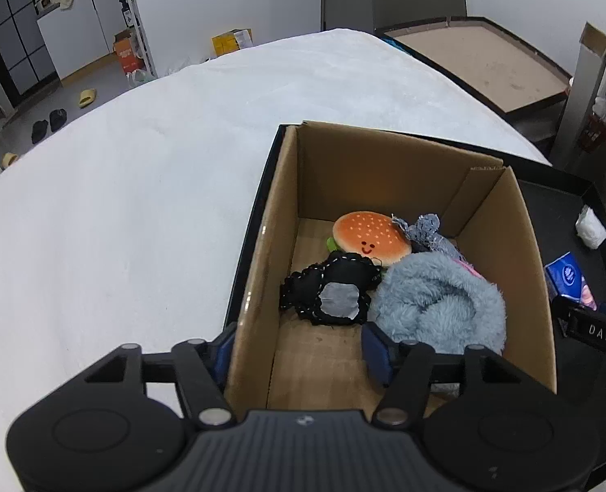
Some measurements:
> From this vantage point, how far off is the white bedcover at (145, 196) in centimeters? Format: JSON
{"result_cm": 28.4}
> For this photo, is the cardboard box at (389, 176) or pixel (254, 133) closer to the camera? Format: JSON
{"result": "cardboard box at (389, 176)"}
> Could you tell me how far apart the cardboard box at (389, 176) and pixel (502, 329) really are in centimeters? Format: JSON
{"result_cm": 11.9}
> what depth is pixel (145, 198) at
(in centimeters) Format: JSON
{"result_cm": 28.2}
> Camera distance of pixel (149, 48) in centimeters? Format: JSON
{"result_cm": 98.9}
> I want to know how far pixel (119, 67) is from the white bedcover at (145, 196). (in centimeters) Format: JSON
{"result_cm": 203.2}
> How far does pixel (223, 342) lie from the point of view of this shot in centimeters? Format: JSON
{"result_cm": 10.9}
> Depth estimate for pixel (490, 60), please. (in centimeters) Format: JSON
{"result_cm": 46.1}
